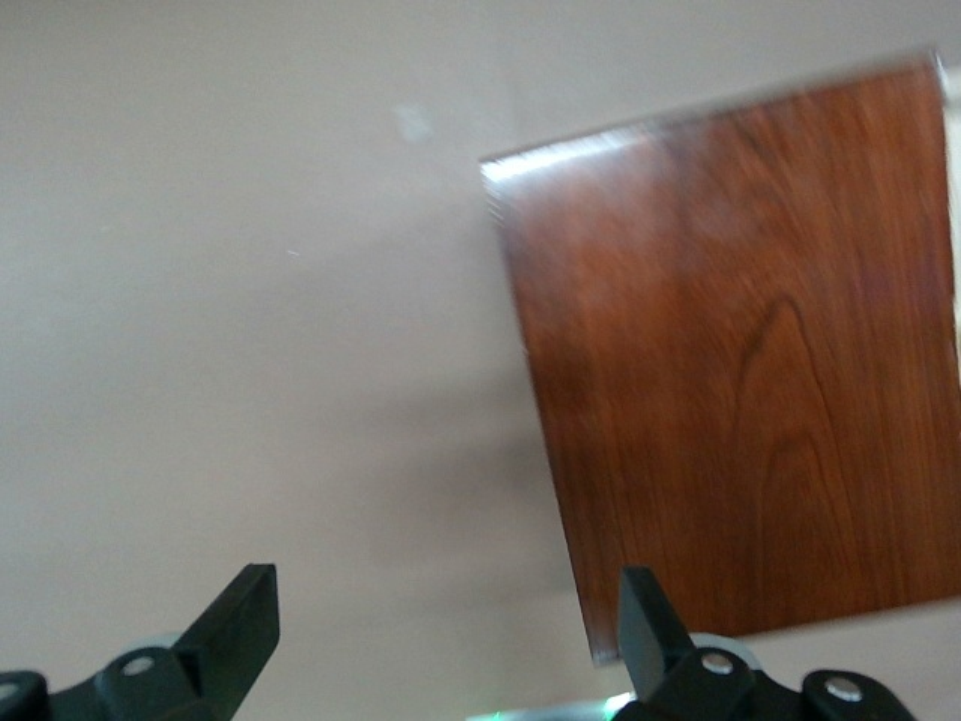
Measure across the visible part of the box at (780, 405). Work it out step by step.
Physical size: about 33.4 cm
Endpoints: (713, 111), (829, 620)
Apparent size = sqrt((829 - 713)^2 + (620 - 111)^2) = 522 px
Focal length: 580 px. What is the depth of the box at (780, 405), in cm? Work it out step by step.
Distance = focal length * physical size / apparent size = 580 * 33.4 / 522 = 37.1 cm
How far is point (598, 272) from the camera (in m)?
0.34
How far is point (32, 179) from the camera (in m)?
0.55
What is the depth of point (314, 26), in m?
0.51
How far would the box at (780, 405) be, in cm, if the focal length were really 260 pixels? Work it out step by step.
Distance = focal length * physical size / apparent size = 260 * 33.4 / 522 = 16.6 cm
